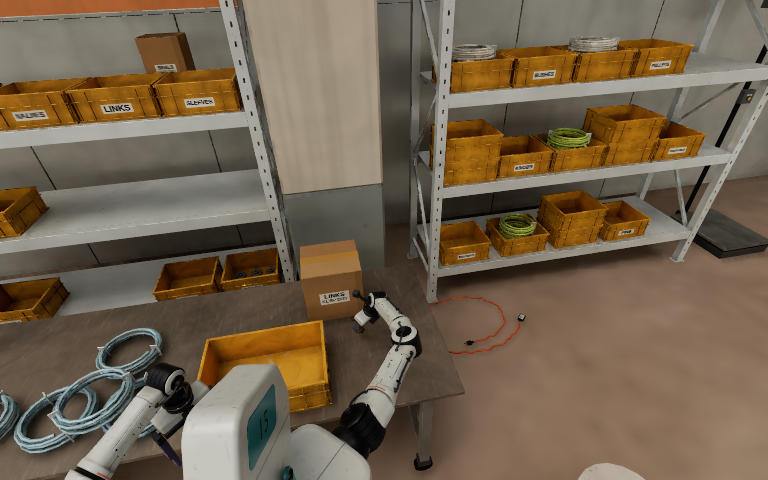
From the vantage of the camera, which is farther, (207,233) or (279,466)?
(207,233)

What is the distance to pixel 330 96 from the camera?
72.72 inches

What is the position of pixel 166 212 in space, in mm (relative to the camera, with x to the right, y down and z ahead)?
(-1225, -155, 2132)

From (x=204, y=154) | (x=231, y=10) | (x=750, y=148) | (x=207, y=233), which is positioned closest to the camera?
(x=231, y=10)

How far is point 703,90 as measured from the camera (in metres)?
3.510

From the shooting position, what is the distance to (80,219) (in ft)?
6.880

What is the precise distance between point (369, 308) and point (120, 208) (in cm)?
170.8

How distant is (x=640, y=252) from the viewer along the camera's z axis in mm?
3202

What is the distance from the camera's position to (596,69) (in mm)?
2073

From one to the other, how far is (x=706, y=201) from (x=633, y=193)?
1.318m

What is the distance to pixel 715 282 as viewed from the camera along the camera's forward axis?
9.424 feet

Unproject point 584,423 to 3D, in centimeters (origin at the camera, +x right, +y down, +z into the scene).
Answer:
(106.7, 97.7, 201.4)

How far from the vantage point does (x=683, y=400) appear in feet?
6.899

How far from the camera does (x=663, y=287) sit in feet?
9.335

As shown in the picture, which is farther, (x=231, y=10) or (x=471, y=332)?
(x=471, y=332)

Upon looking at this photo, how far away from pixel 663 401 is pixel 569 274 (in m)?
1.096

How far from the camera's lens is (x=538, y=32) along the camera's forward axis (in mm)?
2933

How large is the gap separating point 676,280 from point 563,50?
2.015 meters

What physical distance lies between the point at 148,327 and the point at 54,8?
8097 mm

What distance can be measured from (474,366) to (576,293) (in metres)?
1.078

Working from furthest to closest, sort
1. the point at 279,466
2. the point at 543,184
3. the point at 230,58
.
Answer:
1. the point at 230,58
2. the point at 543,184
3. the point at 279,466

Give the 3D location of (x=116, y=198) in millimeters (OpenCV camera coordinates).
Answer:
(-1620, -251, 2291)

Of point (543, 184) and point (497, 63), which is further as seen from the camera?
point (543, 184)
